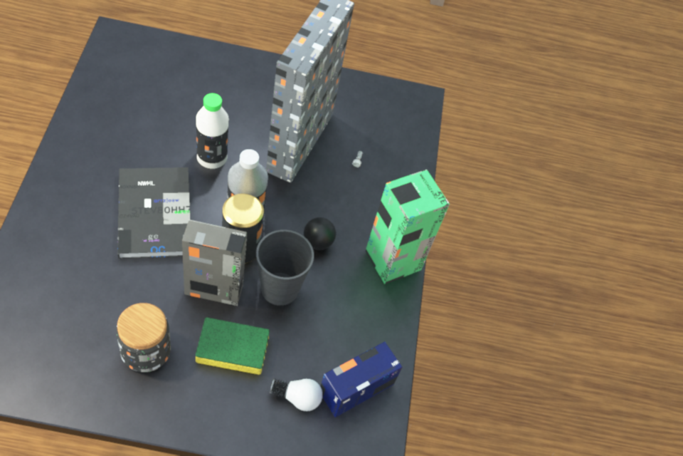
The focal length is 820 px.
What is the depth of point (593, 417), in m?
2.191
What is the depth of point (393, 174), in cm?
156.2
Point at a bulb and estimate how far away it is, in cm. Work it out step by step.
Position in the image: (299, 392)
Edges: (276, 393), (321, 395)
Size in pixels = sqrt((321 - 276)^2 + (395 - 393)^2) = 45 px
True size ≈ 7.1 cm
Depth = focal length * true size / size in pixels = 820 * 7.1 / 45 = 129.4 cm
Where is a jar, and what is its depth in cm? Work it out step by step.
Position in the image: (144, 337)
Edges: (138, 303), (149, 371)
Size in pixels = sqrt((149 - 138)^2 + (371 - 303)^2) = 69 px
True size ≈ 11.0 cm
Depth = focal length * true size / size in pixels = 820 * 11.0 / 69 = 130.7 cm
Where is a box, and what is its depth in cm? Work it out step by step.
Position in the image: (213, 262)
Edges: (183, 256), (243, 269)
Size in pixels = sqrt((243 - 183)^2 + (269 - 256)^2) = 61 px
True size ≈ 9.5 cm
Depth = focal length * true size / size in pixels = 820 * 9.5 / 61 = 127.7 cm
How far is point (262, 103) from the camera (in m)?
1.614
